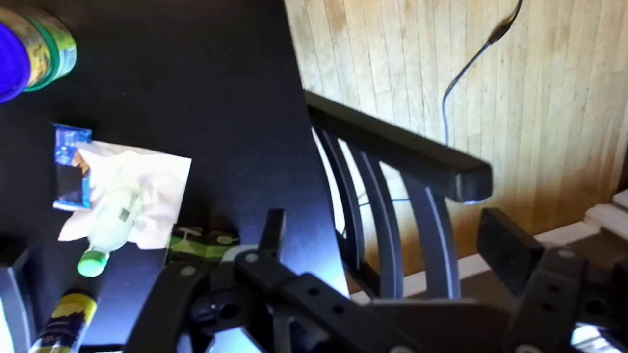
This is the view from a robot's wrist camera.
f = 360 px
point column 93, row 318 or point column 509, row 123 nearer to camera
point column 93, row 318

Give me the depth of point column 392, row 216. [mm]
about 560 mm

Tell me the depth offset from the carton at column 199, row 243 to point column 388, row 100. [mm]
about 826 mm

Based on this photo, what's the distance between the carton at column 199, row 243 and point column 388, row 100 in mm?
about 1033 mm

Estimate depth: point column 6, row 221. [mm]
about 532 mm

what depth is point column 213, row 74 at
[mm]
about 504 mm

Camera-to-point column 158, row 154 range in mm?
about 534 mm

